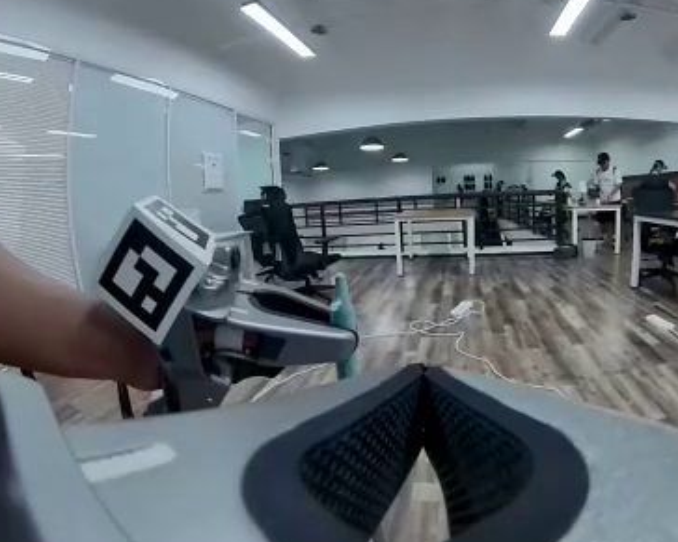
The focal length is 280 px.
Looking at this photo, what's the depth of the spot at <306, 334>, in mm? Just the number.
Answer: 211
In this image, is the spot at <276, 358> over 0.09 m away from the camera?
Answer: yes
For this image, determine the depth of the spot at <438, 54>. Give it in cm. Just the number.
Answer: 318.6
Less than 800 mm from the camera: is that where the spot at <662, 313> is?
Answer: no
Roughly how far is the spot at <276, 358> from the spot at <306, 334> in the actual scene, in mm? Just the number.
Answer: 28
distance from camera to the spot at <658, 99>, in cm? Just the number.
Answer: 195.4
